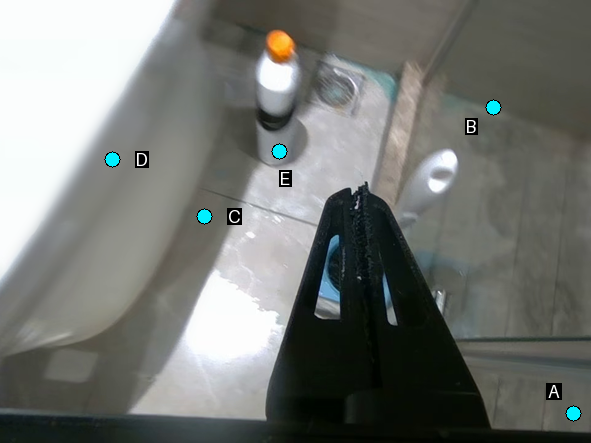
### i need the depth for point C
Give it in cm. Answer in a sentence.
The camera is 69.8 cm from point C.

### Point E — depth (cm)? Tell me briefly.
68.1 cm or so.

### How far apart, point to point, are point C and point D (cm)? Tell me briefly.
approx 37.3 cm

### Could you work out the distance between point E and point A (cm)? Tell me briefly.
approx 65.4 cm

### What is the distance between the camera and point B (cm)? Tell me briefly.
Looks like 77.9 cm.

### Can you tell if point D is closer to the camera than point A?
Yes.

